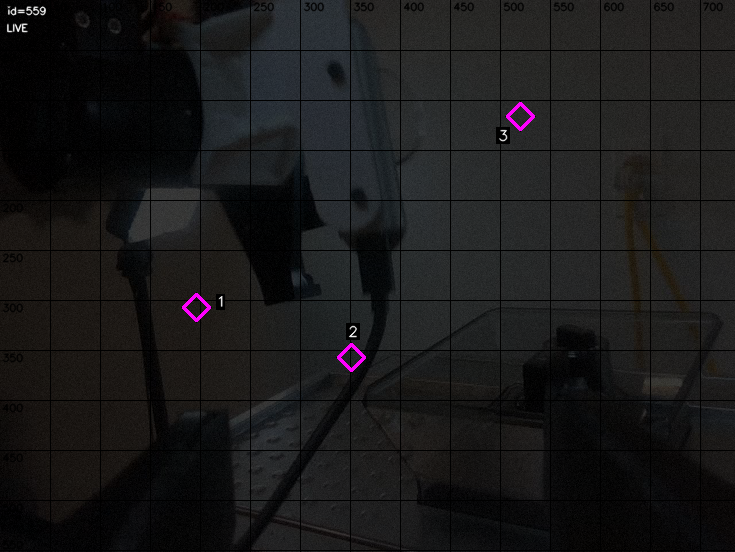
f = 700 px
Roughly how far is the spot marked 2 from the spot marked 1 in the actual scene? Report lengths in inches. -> 17.0 inches
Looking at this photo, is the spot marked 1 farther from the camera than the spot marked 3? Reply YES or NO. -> YES
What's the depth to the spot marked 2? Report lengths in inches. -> 55.6 inches
